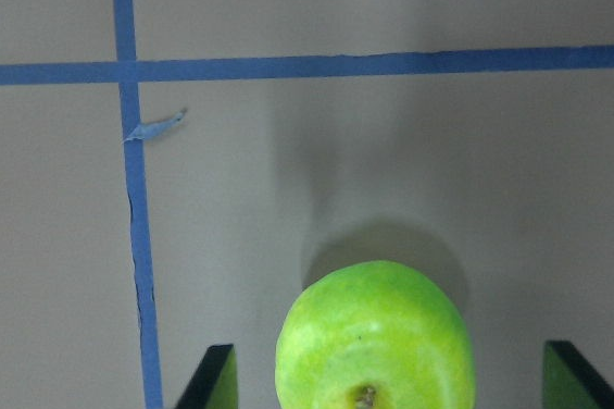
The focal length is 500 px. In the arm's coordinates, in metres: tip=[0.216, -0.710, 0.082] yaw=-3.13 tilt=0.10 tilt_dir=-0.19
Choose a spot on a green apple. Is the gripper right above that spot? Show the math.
Green apple: at (374, 356)
Spot straight below the gripper: (388, 317)
Gap right in the picture: about -0.005 m
Gap up in the picture: about -0.013 m
Picture right, in the arm's axes = (cos(yaw), sin(yaw)) = (cos(-3.13), sin(-3.13)) = (-1.000, -0.012)
Picture up, in the arm's axes = (-sin(yaw), cos(yaw)) = (0.012, -1.000)
Move = gap right * picture right + gap up * picture up = -0.005 * (-1.000, -0.012) + (-0.013) * (0.012, -1.000) = (0.005, 0.013) m
Target = tip + move = (0.216, -0.710) + (0.005, 0.013) = (0.221, -0.697) m
Length of the move = sqrt(0.005^2 + 0.013^2) = 0.014 m
Lined up (within 0.02 m)? 0.014 < 0.02, so yes
